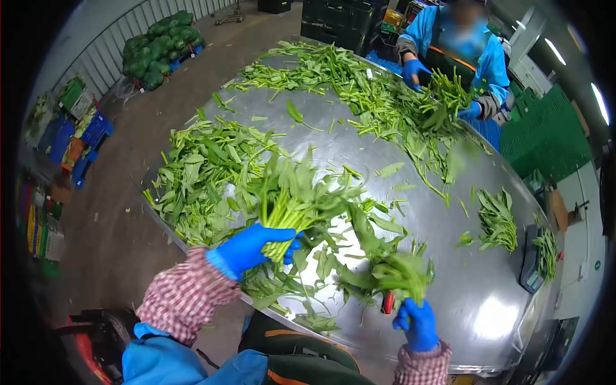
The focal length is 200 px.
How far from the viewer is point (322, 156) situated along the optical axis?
626mm

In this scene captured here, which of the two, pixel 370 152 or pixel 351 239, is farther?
pixel 370 152

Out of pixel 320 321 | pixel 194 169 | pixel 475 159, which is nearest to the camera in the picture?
pixel 320 321

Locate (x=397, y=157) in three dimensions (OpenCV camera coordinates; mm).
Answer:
(299, -120, 668)

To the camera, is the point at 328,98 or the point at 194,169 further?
the point at 328,98

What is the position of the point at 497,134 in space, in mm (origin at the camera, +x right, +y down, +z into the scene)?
(2950, -903, 2056)

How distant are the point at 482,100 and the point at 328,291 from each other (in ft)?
3.00

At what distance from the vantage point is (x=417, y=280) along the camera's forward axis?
300 mm

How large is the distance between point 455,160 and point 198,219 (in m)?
0.99

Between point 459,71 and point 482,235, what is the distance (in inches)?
28.46

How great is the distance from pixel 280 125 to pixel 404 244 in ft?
1.89

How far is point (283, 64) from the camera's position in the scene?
0.79 metres

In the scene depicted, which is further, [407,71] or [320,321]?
[407,71]

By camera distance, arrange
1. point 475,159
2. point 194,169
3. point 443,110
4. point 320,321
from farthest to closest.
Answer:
point 475,159
point 443,110
point 194,169
point 320,321

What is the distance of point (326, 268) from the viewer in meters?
0.50

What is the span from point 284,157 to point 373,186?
0.975 feet

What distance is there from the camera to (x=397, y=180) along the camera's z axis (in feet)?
2.07

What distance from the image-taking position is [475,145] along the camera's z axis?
76.1 cm

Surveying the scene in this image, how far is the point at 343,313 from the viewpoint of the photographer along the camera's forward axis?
466mm

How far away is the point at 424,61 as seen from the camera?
687 millimetres

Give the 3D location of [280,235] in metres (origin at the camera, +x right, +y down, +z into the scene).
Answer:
(-0.054, 0.069, 0.296)

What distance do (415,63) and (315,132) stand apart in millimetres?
493

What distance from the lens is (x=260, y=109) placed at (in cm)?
69.2
